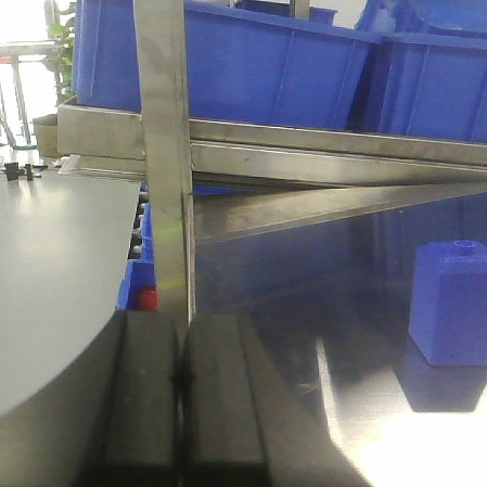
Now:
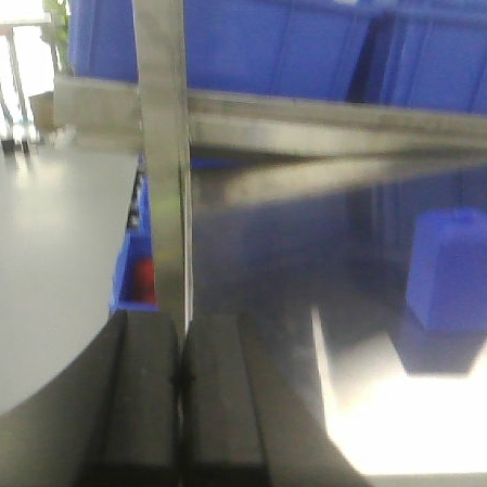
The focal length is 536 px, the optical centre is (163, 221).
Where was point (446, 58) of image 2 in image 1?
[445, 85]
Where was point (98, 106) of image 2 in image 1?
[100, 135]
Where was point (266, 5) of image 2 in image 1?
[265, 35]
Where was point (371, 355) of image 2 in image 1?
[375, 389]
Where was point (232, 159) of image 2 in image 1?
[233, 186]
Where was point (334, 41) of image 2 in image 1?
[333, 70]
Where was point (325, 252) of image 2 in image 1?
[327, 281]
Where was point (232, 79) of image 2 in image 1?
[233, 107]
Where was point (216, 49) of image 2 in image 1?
[216, 78]
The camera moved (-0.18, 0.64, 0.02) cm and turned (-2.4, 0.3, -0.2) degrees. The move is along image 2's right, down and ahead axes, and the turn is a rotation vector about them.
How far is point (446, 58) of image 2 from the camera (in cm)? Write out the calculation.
In image 1: (445, 85)
Lens distortion: small
With the camera's turn undone = (445, 85) rotated by (2.4, -0.3, 0.2) degrees = (445, 62)
Parallax in y = 62 - 58 = 4 px, too small to triangulate
Depth ≈ 78.1 cm
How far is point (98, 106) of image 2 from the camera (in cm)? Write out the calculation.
In image 1: (100, 135)
Lens distortion: small
With the camera's turn undone = (100, 135) rotated by (2.4, -0.3, 0.2) degrees = (97, 112)
Parallax in y = 112 - 106 = 6 px, too small to triangulate
Depth ≈ 75.6 cm
